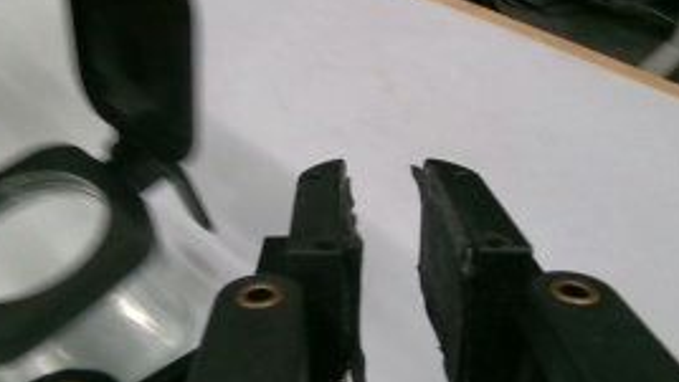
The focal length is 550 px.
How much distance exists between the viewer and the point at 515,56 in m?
0.401

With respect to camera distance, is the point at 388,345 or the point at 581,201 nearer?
the point at 388,345

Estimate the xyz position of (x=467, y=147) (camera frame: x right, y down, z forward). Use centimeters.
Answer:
(7.8, -2.7, 33.6)

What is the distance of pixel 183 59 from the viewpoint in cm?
16.0

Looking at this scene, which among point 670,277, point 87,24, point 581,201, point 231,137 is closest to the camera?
point 87,24

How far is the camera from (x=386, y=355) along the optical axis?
246 millimetres

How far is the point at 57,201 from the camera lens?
1.014ft

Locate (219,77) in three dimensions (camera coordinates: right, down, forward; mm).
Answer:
(-86, -81, 389)

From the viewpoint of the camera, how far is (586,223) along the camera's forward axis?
0.295 meters

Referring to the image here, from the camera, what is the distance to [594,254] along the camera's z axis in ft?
0.925

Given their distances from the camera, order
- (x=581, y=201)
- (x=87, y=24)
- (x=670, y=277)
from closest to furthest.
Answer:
(x=87, y=24) < (x=670, y=277) < (x=581, y=201)

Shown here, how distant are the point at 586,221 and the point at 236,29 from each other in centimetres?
29.3

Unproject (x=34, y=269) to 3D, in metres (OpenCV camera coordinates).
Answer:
(-0.154, 0.040, 0.279)

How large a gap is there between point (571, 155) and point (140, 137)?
9.87 inches

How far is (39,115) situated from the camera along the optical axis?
14.19 inches

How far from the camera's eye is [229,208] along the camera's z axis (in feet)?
1.001

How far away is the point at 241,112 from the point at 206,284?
13.2 centimetres

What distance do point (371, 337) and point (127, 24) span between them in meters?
0.166

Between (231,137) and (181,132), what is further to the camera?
(231,137)

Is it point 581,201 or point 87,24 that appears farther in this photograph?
point 581,201

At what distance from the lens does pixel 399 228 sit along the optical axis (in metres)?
0.293

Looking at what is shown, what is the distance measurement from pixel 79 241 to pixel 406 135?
197 mm

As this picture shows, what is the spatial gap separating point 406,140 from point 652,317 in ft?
0.528
